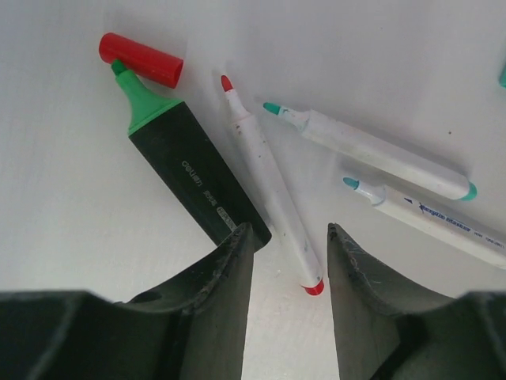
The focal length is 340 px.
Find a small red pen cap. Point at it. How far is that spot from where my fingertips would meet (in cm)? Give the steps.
Where the fingertips would meet: pixel (289, 231), depth ≈ 14.9 cm
Small red pen cap: pixel (155, 65), depth ≈ 13.7 cm
Ahead = object depth - fingertip depth = 13.7 - 14.9 = -1.2 cm
Right of the fingertips ≈ -5.4 cm
Down from the fingertips ≈ -6.9 cm
Total distance = √(ahead² + right² + down²) = √((-1.2)² + (-5.4)² + (-6.9)²) = 8.8 cm
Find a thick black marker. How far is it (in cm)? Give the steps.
Location: (167, 134)
Edges: (160, 176), (208, 137)
Span in pixels = √((208 - 160)² + (176 - 137)²) = 62 px
Physical span ≈ 2.6 cm
Distance from the camera = focal length × physical span / span in pixels = 340 × 2.6 / 62 = 14.3 cm
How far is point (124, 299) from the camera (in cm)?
16.7
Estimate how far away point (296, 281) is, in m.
0.176
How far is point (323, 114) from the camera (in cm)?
15.8
